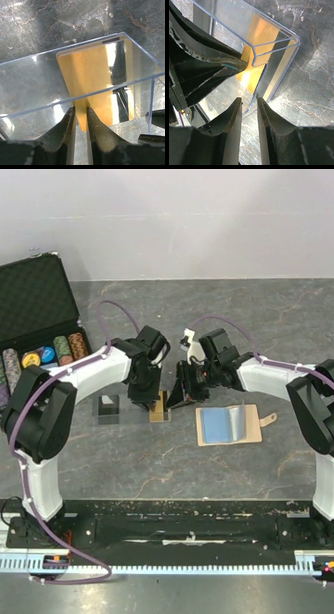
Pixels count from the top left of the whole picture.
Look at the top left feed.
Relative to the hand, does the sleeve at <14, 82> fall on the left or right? left
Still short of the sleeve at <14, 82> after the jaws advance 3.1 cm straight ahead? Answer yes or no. no
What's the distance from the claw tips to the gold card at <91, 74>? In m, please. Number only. 0.04
